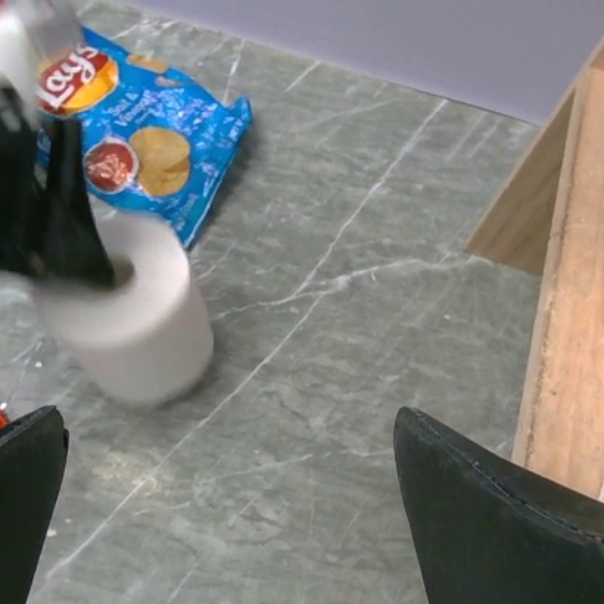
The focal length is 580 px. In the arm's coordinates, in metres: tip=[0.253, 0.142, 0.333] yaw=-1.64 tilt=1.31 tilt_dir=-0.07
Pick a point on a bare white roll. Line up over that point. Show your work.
Bare white roll: pixel (140, 338)
Going straight down, the gripper lands at: (239, 551)
Gap right in the picture ≈ -0.067 m
Gap up in the picture ≈ 0.126 m
Picture right, in the arm's axes = (cos(yaw), sin(yaw)) = (cos(-1.64), sin(-1.64)) = (-0.069, -0.998)
Picture up, in the arm's axes = (-sin(yaw), cos(yaw)) = (0.998, -0.069)
Move = gap right × picture right + gap up × picture up = -0.067 × (-0.069, -0.998) + 0.126 × (0.998, -0.069) = (0.130, 0.058) m
New position = tip + move = (0.253, 0.142) + (0.130, 0.058) = (0.383, 0.200) m
Length of the move = √(0.130² + 0.058²) = 0.142 m
Lined up before the move (within 0.02 m)? 0.142 ≥ 0.02, so no
